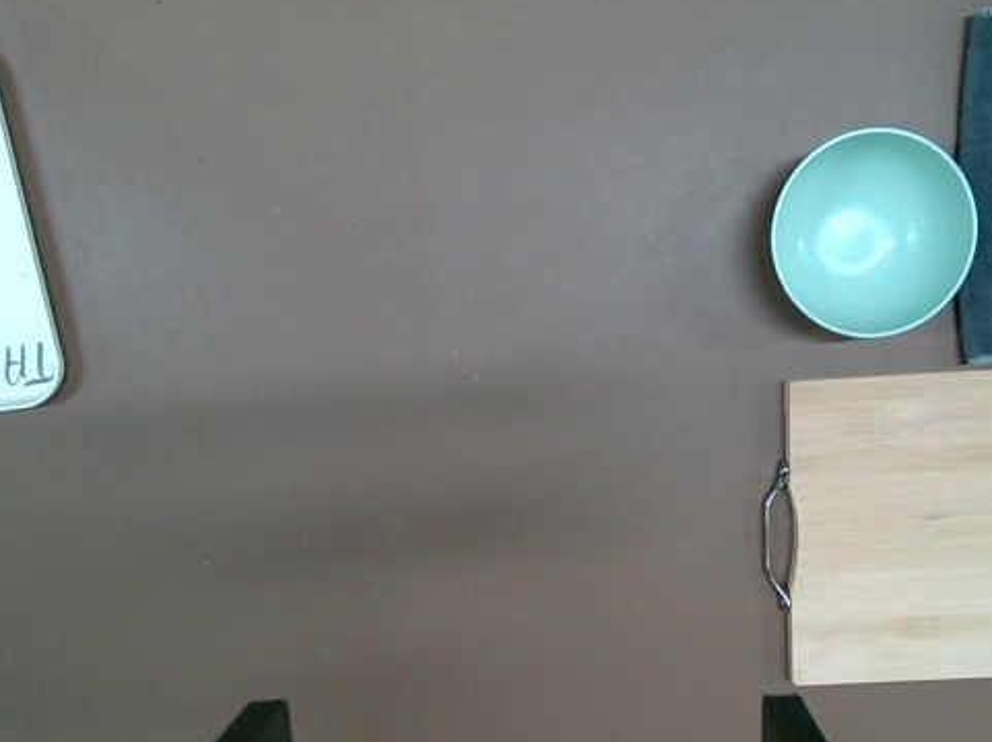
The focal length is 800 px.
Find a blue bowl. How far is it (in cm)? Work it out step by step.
Position in the image: (873, 231)
Endpoints: (874, 128), (874, 336)
Size in the image = 336 − 128 = 208 px
True size ≈ 13.4 cm
Depth = focal length × true size / size in the image = 800 × 13.4 / 208 = 51.5 cm
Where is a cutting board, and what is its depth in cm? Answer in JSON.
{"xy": [955, 549], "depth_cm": 58.8}
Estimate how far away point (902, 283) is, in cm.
54.7
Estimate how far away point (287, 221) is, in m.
0.569
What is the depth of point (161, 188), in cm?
56.7
